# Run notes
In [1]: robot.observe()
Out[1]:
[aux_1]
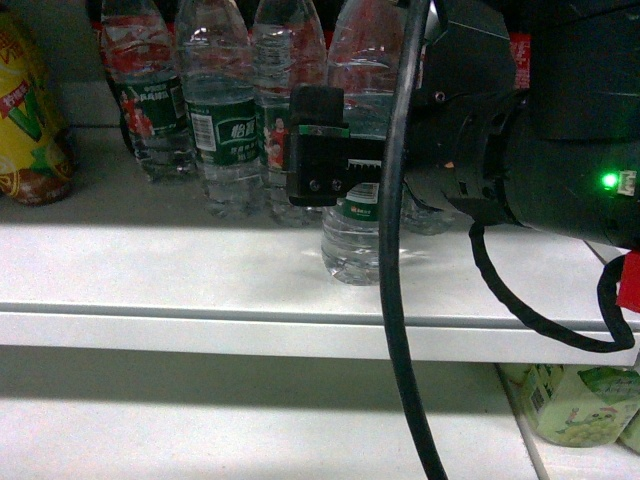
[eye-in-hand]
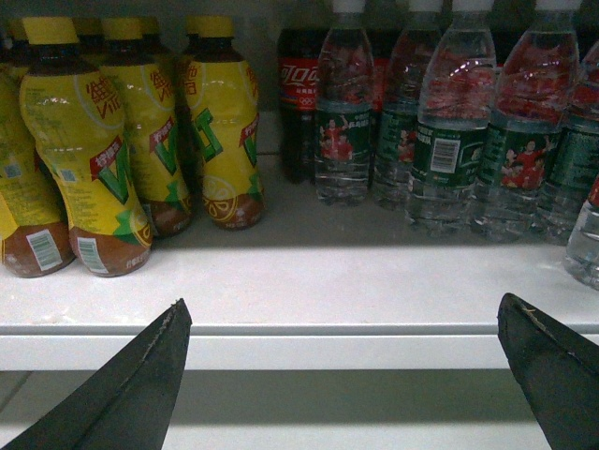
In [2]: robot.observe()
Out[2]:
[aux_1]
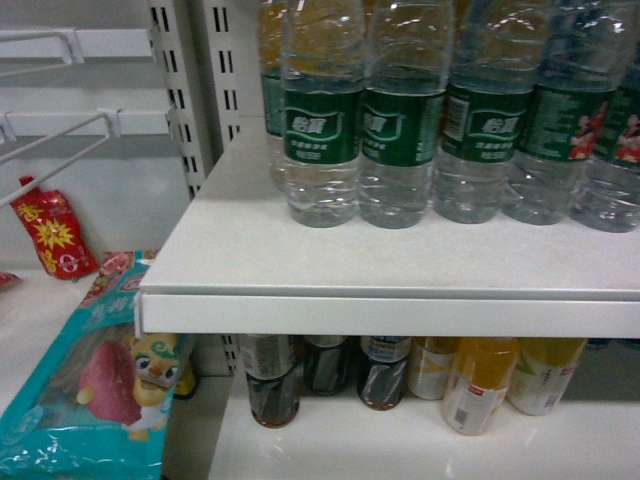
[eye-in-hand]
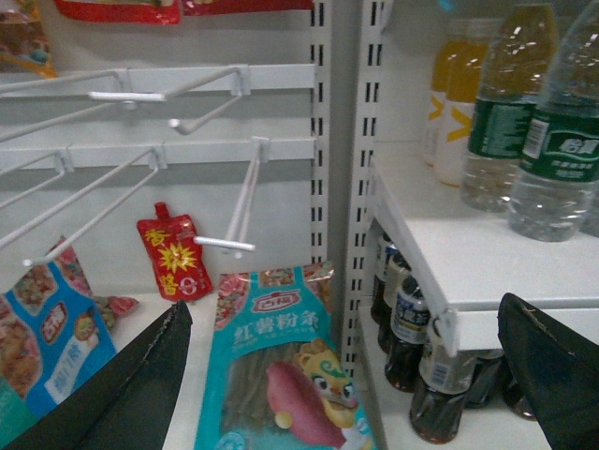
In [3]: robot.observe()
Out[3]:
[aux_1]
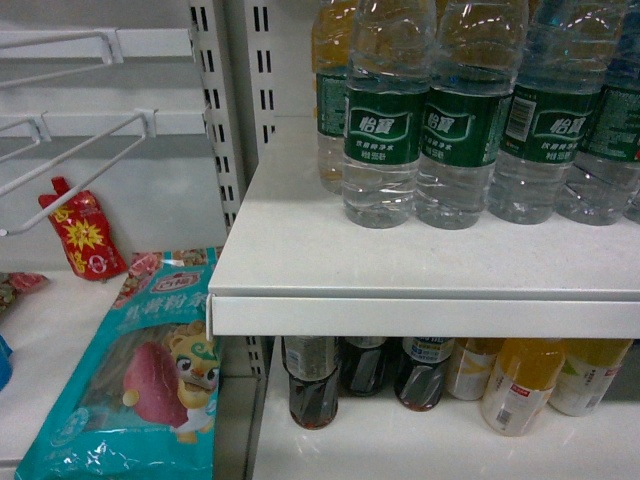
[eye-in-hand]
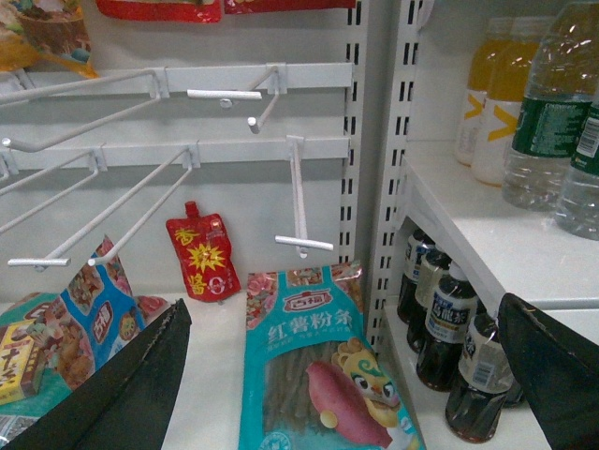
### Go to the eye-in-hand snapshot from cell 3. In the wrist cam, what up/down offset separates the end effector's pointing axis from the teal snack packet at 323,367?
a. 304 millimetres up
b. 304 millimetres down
b. 304 millimetres down

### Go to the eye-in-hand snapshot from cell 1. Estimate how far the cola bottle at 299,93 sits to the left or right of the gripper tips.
17 millimetres left

